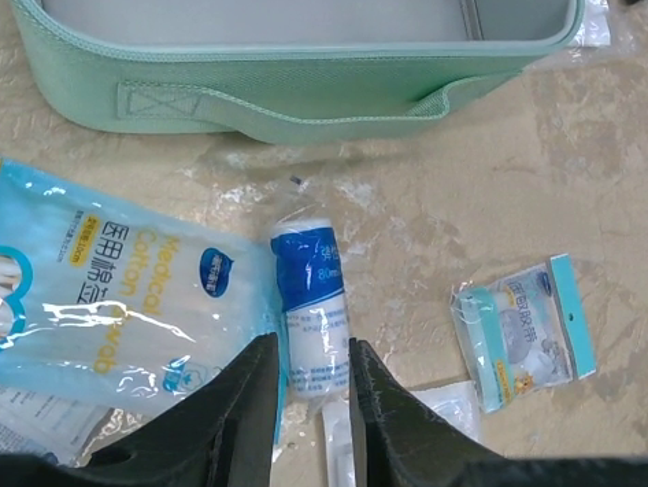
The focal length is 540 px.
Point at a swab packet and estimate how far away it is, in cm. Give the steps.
Position in the image: (39, 283)
Opposite edges: (62, 396), (98, 192)
Size in the image = √((98 − 62)² + (396 − 192)²) = 207 px
Real size ≈ 8.9 cm
Distance = focal length × real size ÷ size in the image = 540 × 8.9 ÷ 207 = 23.2 cm
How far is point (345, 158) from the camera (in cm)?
29.4
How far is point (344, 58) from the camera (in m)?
0.21
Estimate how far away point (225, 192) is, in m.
0.27
